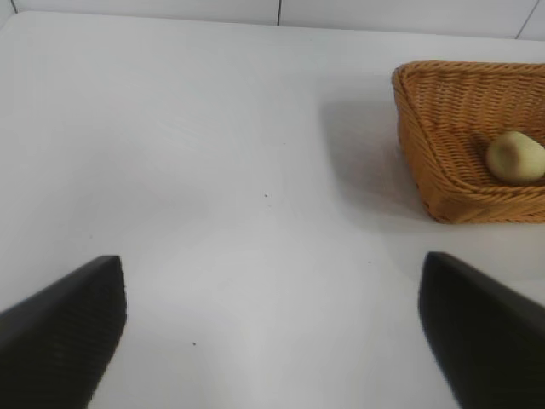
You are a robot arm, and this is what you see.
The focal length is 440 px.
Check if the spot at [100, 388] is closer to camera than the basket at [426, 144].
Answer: Yep
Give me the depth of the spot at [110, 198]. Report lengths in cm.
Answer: 43.6 centimeters
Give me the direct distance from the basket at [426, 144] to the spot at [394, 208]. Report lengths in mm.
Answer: 78 millimeters
